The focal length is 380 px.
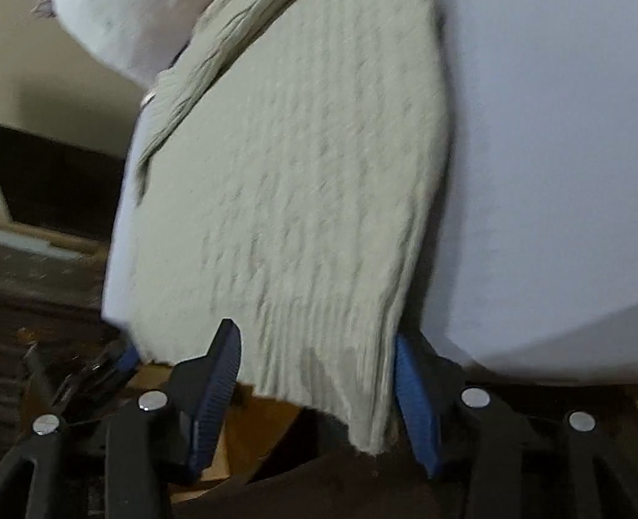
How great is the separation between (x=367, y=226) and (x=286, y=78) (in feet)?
0.469

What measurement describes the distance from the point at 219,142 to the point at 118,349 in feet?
0.930

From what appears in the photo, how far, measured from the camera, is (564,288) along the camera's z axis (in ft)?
0.328

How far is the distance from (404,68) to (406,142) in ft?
0.126

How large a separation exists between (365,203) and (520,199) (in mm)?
68

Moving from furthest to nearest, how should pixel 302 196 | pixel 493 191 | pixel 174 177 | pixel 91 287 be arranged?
pixel 91 287
pixel 174 177
pixel 302 196
pixel 493 191

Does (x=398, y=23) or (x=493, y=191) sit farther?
(x=398, y=23)

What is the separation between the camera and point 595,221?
9.4 cm

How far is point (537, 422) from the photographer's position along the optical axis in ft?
0.235

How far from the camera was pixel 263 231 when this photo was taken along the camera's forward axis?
0.228 meters

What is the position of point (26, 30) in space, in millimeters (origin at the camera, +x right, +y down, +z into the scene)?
(-724, -551, 581)

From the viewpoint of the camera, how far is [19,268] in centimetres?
280.5

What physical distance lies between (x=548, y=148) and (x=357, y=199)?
0.086 m

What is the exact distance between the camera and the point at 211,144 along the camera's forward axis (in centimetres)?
32.8

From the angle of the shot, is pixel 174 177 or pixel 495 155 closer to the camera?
pixel 495 155

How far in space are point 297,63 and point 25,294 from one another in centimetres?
421.7

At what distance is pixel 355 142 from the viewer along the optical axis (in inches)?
6.82

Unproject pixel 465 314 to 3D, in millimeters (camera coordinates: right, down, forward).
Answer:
(53, 20, 127)

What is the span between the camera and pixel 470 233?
5.14 inches

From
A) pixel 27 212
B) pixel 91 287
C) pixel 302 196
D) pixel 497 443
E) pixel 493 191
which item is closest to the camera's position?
pixel 497 443

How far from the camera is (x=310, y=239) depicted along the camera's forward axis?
0.192 m

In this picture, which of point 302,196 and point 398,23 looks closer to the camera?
point 398,23

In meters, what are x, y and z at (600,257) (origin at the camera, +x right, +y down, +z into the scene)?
(0.086, 0.001, 0.091)
